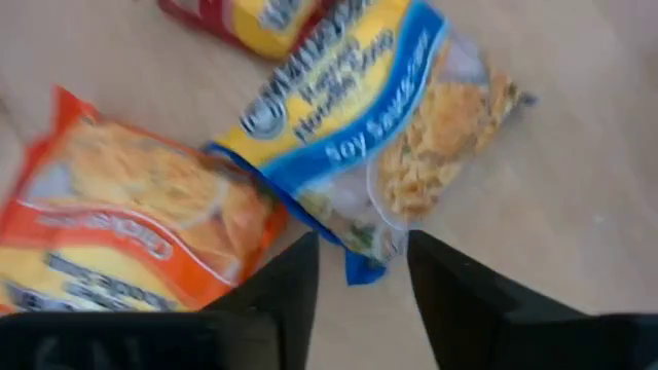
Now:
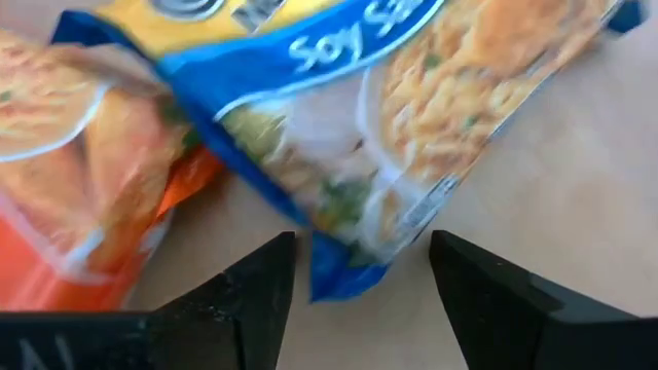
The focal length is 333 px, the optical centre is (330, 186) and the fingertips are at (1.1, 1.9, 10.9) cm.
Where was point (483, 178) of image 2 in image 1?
[447, 208]
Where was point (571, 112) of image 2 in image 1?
[503, 160]
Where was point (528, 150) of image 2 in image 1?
[477, 186]
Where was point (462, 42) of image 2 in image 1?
[422, 138]
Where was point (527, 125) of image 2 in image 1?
[476, 172]
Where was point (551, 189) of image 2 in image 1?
[491, 210]
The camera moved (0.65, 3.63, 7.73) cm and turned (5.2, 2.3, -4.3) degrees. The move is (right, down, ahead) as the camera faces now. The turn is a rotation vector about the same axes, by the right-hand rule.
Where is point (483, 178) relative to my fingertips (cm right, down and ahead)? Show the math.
Match in image 1: (447, 208)
Lens distortion: small
Corrected for the turn = (447, 208) rotated by (-5.2, -2.3, 4.3) degrees = (430, 246)
Parallax in y = 246 - 178 = 68 px
Pixels from centre = 246 - 186 = 60 px
Depth = (focal length * move down - pixels from centre * move ahead) / parallax = (333 * 3.63 - 60 * 7.73) / 68 = (1208.79 - 463.8) / 68 = 744.99 / 68 = 11.0 cm
Right of the camera = (x - centre x) * depth / focal length = (483 - 330) * 11.0 / 333 = 5.1 cm
Down from the camera = (y - centre y) * depth / focal length = (178 - 186) * 11.0 / 333 = -0.3 cm
From the fingertips = (right, down, depth) - fingertips = (5.1, -0.3, 11.0) - (1.1, 1.9, 10.9) = (4.0, -2.2, 0.1) cm
Between the fingers? no
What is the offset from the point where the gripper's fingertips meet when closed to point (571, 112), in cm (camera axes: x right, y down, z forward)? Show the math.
Match in image 1: (503, 160)
Lens distortion: small
Corrected for the turn = (503, 160) rotated by (-5.2, -2.3, 4.3) degrees = (486, 203)
Parallax in y = 203 - 112 = 91 px
Pixels from centre = 203 - 186 = 17 px
Depth = (focal length * move down - pixels from centre * move ahead) / parallax = (333 * 3.63 - 17 * 7.73) / 91 = (1208.79 - 131.41) / 91 = 1077.38 / 91 = 11.8 cm
Right of the camera = (x - centre x) * depth / focal length = (571 - 330) * 11.8 / 333 = 8.5 cm
Down from the camera = (y - centre y) * depth / focal length = (112 - 186) * 11.8 / 333 = -2.6 cm
From the fingertips = (right, down, depth) - fingertips = (8.5, -2.6, 11.8) - (1.1, 1.9, 10.9) = (7.4, -4.5, 0.9) cm
Between the fingers? no
